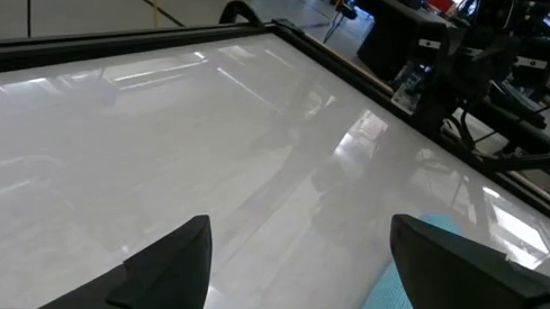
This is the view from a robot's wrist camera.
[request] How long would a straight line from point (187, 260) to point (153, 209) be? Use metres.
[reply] The straight-line distance between point (187, 260) and point (153, 209) is 0.226 m.
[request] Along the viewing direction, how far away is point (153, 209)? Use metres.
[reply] Along the camera's viewing axis, point (153, 209) is 0.294 m out.
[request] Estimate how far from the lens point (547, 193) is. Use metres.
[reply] Along the camera's viewing axis, point (547, 193) is 0.741 m out.
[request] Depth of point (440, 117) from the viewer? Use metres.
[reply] Point (440, 117) lies at roughly 0.714 m from the camera.
